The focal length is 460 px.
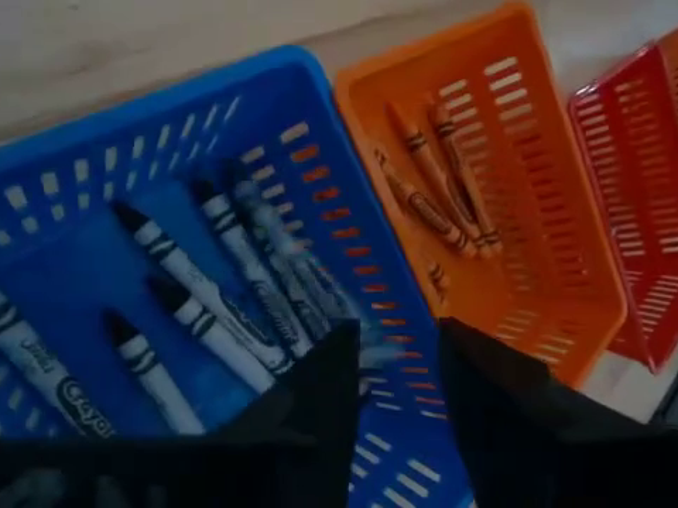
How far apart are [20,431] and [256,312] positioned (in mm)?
77

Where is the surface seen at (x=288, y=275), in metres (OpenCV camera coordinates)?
(-0.019, 0.008, 0.175)

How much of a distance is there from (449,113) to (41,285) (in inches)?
7.13

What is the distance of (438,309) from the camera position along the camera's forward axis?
146 millimetres

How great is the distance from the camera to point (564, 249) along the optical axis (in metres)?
0.21

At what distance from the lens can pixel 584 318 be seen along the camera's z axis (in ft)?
0.69

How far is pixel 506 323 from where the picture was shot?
0.771ft

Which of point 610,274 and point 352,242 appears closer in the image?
point 352,242

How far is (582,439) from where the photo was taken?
0.164 feet

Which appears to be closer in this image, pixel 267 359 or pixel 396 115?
pixel 267 359

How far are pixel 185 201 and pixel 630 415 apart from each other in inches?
14.51

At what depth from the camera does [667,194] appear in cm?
26.6

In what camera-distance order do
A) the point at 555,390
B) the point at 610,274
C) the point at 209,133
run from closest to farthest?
the point at 555,390
the point at 209,133
the point at 610,274

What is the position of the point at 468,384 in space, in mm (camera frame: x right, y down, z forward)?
(23, 23, 81)

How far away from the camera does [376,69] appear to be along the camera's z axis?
136mm

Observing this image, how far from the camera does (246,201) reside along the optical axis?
169mm

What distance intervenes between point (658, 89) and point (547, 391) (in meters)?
0.26

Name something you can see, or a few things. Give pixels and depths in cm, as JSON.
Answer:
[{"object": "blue tray", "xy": [79, 184], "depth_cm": 11.7}]
